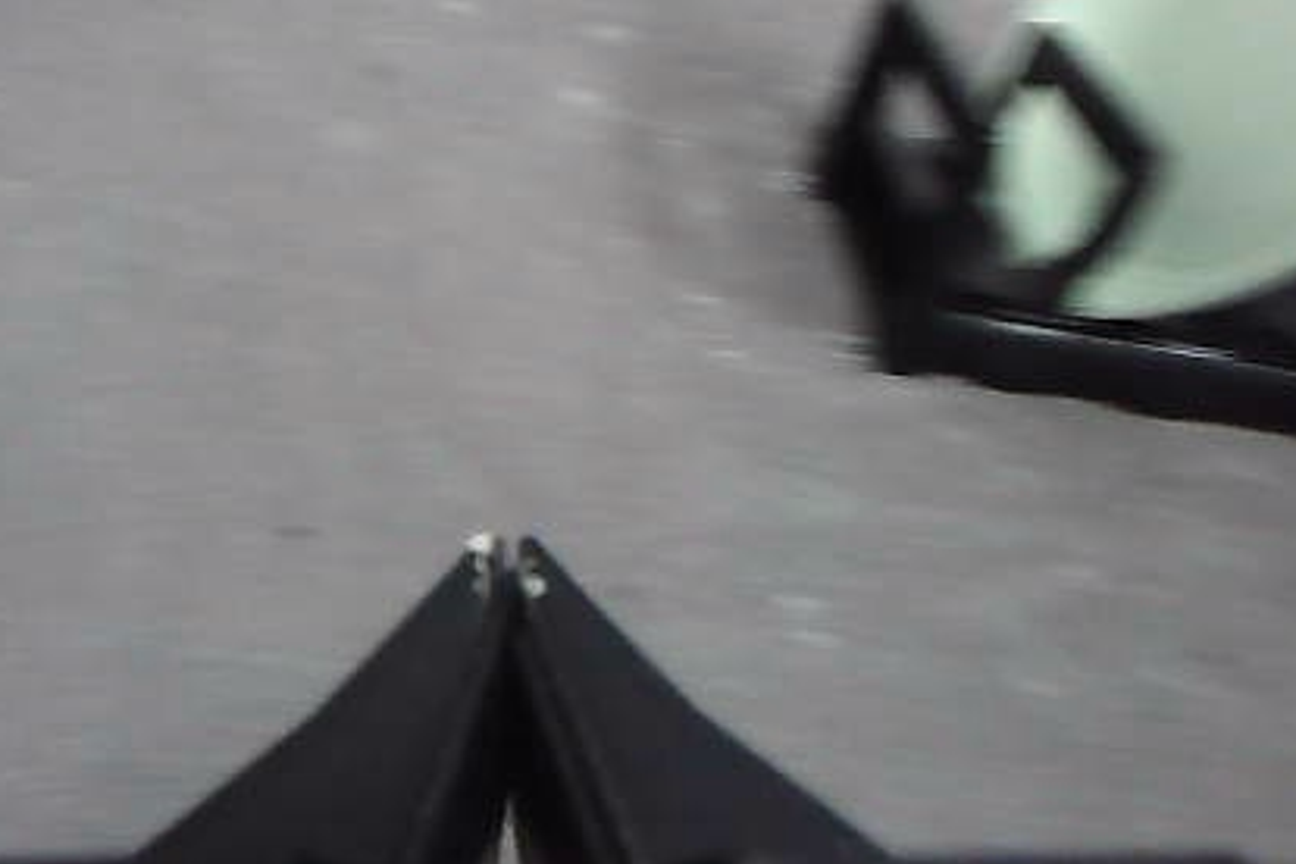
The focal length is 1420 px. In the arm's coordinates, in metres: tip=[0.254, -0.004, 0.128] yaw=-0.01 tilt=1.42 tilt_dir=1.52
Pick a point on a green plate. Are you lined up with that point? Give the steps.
Green plate: pixel (1281, 51)
Spot straight below the gripper: below the image
Error right in the image ≈ 0.242 m
Error up in the image ≈ 0.307 m
Image right, in the arm's axes = (cos(yaw), sin(yaw)) = (cos(-0.01), sin(-0.01)) = (1.000, -0.010)
Image up, in the arm's axes = (-sin(yaw), cos(yaw)) = (0.010, 1.000)
Move = error right · image right + error up · image up = 0.242 · (1.000, -0.010) + 0.307 · (0.010, 1.000) = (0.245, 0.305) m
Target = tip + move = (0.254, -0.004) + (0.245, 0.305) = (0.499, 0.301) m
Length of the move = √(0.245² + 0.305²) = 0.391 m
Lined up (within 0.02 m)? 0.391 ≥ 0.02, so no
